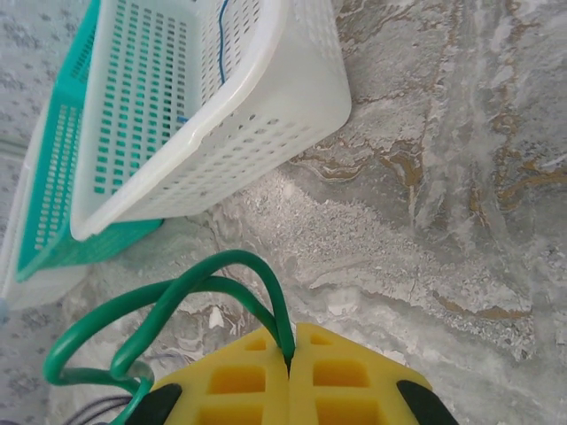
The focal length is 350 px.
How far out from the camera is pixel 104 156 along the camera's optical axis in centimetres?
31.6

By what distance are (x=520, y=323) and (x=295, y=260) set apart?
13.3 centimetres

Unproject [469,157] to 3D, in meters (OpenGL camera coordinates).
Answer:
(0.090, 0.027, -0.168)

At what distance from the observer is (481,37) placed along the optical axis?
17.5 cm

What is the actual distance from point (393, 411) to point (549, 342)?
11.5 cm

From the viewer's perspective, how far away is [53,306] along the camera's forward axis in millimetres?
704

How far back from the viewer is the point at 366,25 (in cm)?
23.4

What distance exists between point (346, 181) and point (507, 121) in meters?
0.09

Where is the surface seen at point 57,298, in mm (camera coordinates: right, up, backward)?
(-421, -159, -634)

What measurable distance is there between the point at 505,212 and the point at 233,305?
202mm

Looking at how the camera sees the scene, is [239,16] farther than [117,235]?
No

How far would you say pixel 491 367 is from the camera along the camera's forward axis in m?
0.14

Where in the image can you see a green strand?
[232,255]

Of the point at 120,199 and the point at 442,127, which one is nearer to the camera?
the point at 442,127

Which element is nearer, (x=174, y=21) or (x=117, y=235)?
(x=117, y=235)

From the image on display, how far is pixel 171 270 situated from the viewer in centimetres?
36.6

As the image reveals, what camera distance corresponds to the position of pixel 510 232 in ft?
0.49

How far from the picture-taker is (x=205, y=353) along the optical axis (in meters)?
0.29
